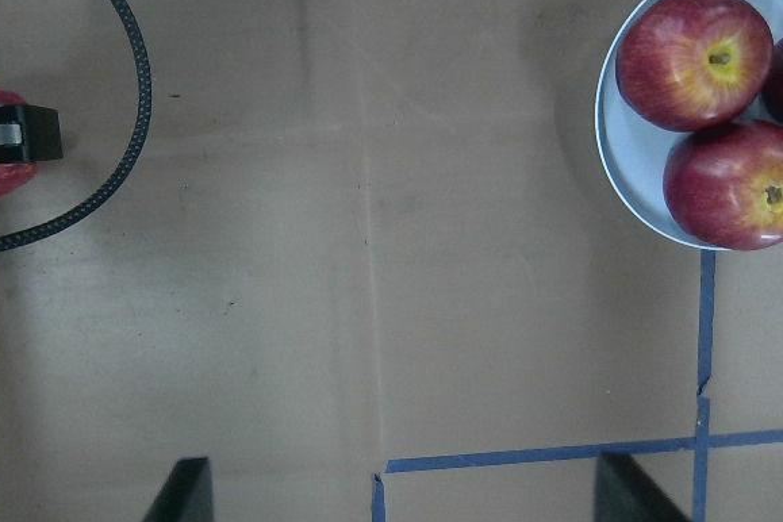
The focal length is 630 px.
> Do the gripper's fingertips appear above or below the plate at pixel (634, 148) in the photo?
below
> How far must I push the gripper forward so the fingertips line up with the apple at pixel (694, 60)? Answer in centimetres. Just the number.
20
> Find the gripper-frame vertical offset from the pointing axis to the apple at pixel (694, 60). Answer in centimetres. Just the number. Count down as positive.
-14
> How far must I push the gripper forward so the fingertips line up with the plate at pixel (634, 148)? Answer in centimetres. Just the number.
26
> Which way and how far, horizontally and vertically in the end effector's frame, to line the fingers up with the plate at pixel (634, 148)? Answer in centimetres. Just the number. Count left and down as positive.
[-17, -9]
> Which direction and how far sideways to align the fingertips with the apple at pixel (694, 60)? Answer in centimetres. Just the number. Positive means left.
-17
